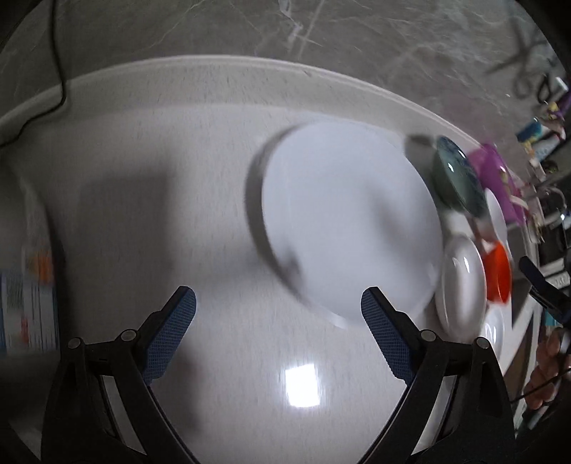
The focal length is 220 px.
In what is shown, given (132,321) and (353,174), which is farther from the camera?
(353,174)

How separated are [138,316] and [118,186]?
0.382 ft

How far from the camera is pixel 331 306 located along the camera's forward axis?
173 mm

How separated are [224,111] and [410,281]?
27.5 cm

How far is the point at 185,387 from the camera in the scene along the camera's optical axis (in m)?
0.126

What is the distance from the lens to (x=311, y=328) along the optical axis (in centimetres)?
16.6

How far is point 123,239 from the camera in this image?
0.147 m

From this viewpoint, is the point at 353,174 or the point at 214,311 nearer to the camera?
the point at 214,311

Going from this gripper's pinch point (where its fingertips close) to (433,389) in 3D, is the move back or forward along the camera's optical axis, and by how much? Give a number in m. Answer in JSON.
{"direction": "back", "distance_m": 0.089}

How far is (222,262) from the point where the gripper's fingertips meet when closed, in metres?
0.058

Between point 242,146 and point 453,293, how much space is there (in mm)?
313

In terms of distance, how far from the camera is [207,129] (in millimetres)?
198

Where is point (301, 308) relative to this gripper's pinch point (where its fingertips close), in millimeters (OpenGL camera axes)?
(16, -25, -38)

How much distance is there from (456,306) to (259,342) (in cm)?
26.0

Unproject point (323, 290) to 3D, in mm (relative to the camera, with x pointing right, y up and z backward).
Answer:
(35, -46, -177)

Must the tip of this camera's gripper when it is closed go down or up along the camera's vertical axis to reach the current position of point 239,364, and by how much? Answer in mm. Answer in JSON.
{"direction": "down", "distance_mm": 64}

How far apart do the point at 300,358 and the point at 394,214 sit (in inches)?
7.09

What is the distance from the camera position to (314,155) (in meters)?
0.219

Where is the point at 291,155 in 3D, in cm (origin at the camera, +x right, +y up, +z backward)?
(1.0, 7.9, -21.1)

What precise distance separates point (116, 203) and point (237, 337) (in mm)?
154

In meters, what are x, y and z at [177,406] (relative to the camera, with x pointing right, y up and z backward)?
(-0.081, -0.135, -0.118)

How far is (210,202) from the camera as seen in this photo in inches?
6.94

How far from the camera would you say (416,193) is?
0.248 metres

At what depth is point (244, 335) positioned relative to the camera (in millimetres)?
151
